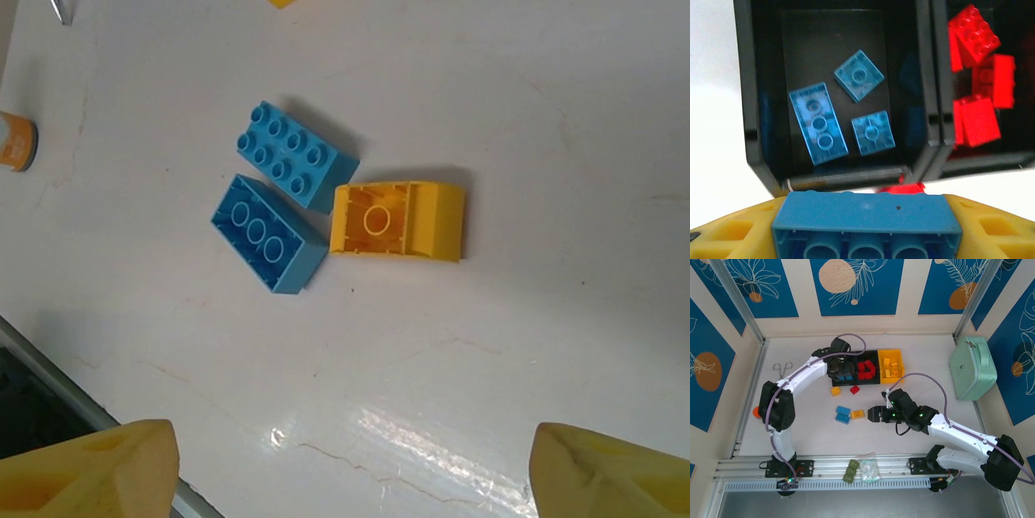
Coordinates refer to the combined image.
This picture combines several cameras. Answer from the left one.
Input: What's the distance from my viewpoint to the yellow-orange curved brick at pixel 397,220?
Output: 8.2 inches, roughly.
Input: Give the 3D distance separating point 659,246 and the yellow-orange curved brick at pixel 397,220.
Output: That's roughly 3.8 inches.
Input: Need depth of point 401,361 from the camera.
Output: I'd say 8.7 inches.
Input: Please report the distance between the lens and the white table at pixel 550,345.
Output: Approximately 7.3 inches.
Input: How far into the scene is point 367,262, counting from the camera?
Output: I'd estimate 9.3 inches.
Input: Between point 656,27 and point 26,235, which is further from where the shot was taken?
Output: Point 26,235 is further.
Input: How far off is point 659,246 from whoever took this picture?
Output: The depth is 6.6 inches.
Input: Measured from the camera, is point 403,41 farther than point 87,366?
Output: No.
